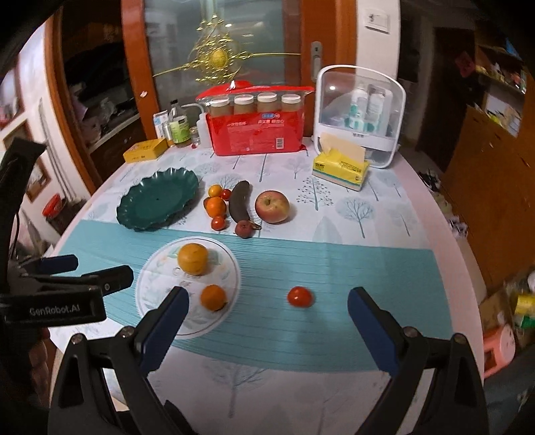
[INFO] grip width for the small red tomato at (300, 296) (inches): 1.5
[INFO] the apple at (272, 206) physical width (inches): 2.6
[INFO] Distance (the apple at (272, 206), the round white printed plate at (160, 274)) (inches): 9.8
[INFO] more distant: the dark cucumber or the round white printed plate at (160, 274): dark cucumber
